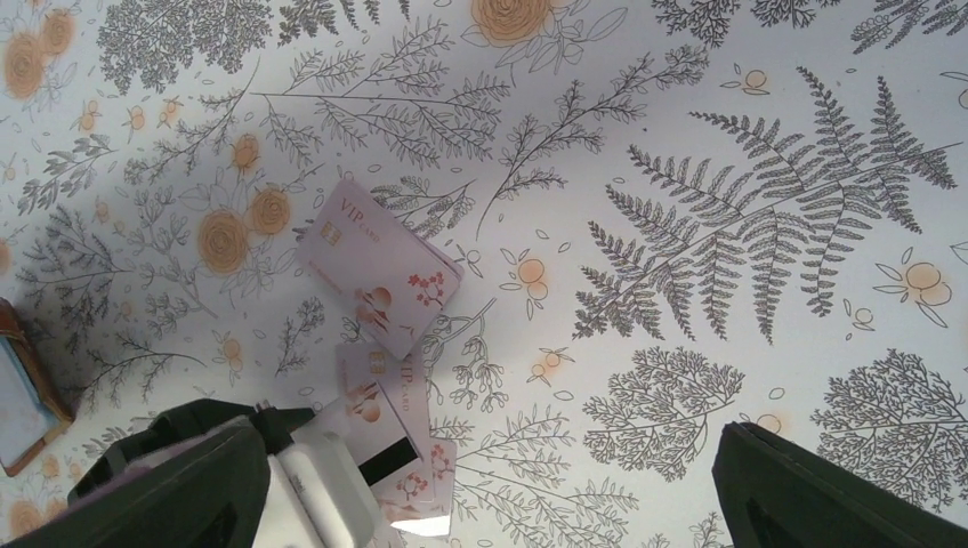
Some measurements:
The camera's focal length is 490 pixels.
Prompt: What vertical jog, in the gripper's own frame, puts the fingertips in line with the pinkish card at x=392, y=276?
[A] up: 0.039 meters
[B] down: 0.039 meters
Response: [B]

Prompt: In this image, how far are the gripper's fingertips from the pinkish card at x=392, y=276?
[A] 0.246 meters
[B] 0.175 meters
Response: [B]

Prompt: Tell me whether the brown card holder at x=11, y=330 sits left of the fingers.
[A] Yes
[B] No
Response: [A]

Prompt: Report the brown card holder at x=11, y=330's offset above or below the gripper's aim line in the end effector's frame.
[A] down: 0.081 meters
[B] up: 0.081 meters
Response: [A]

